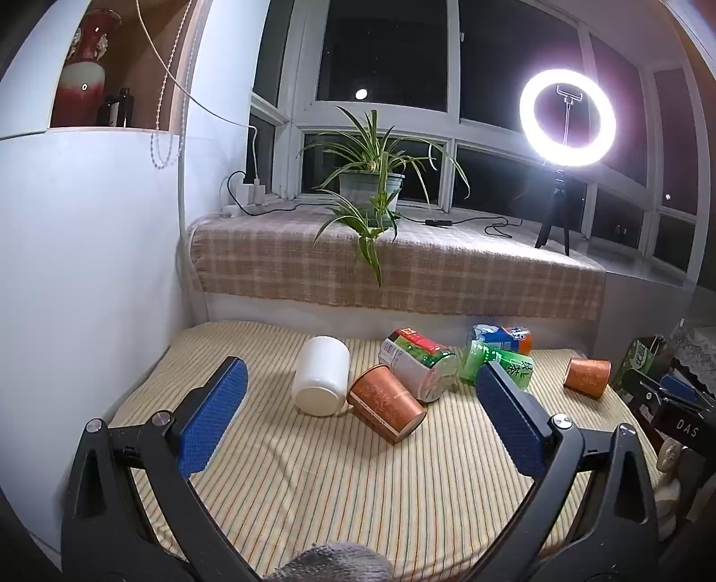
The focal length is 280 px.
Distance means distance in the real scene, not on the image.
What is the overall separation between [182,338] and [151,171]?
1.087ft

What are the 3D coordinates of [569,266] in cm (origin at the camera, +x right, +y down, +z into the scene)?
(46.0, -3.5, 46.9)

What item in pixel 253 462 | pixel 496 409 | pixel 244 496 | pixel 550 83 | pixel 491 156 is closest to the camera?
pixel 496 409

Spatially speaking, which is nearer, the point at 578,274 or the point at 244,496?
the point at 244,496

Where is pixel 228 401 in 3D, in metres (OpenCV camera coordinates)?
(-0.048, 0.044, 0.086)

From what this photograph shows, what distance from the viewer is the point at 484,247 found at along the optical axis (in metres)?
0.49

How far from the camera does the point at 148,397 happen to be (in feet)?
0.97

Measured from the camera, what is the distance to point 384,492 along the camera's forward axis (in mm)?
235

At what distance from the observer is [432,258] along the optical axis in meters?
0.48

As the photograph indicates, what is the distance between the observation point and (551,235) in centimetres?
120.6

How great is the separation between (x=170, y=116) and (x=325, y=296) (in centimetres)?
48.7

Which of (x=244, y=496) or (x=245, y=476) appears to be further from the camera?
(x=245, y=476)

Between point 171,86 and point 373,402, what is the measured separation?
645mm

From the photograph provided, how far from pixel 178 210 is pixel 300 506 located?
0.56 m

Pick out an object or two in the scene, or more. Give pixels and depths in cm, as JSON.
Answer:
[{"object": "cup", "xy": [385, 404], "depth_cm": 30.4}, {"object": "red-topped can", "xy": [416, 362], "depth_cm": 35.7}]

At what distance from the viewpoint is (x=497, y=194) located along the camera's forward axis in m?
1.19

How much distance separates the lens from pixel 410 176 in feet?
3.92

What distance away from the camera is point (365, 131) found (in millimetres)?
535
